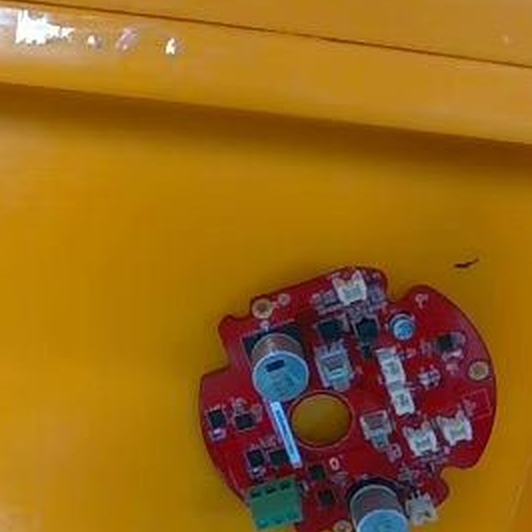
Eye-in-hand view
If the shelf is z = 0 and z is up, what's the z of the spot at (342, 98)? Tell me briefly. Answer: It's 2.5 inches up.
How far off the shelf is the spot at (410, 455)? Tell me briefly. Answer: It's 0.6 inches up.
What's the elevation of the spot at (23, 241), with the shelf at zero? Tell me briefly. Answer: It's 0.0 inches up.
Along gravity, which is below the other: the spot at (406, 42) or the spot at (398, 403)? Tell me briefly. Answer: It's the spot at (398, 403).
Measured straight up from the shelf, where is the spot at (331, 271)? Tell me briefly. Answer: It's 0.0 inches up.
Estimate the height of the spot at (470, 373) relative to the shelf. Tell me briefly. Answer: It's 0.6 inches up.
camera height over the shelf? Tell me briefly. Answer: The camera is at 8.9 inches.
